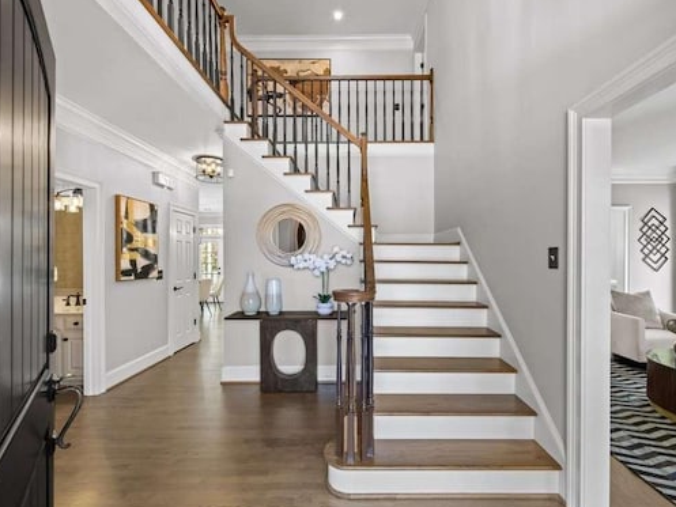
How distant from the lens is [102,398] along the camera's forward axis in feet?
12.8

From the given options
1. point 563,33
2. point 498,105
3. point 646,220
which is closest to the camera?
point 563,33

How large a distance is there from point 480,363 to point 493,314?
0.48 metres

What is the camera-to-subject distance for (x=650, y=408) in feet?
11.3

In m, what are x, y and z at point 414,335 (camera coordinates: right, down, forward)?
(0.60, 0.64, 2.99)

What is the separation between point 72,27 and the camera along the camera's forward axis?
2.55 m

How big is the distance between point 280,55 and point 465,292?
211 inches

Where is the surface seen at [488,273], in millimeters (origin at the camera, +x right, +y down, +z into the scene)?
(1288, 176, 3257)

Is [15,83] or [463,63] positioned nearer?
[15,83]

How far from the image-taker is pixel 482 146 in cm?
334

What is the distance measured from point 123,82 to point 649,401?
216 inches

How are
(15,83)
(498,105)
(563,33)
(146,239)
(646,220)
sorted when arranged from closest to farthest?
(15,83), (563,33), (498,105), (146,239), (646,220)

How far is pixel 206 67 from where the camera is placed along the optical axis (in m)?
4.24

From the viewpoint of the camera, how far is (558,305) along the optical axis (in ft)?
6.98

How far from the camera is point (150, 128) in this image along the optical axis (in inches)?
171

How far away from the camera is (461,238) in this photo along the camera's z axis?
4.04 metres

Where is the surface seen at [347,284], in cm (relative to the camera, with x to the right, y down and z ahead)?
(11, 36, 441)

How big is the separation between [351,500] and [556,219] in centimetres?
194

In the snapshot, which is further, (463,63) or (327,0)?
(327,0)

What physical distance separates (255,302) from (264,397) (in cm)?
97

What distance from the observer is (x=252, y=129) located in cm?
453

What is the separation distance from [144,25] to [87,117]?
1.40m
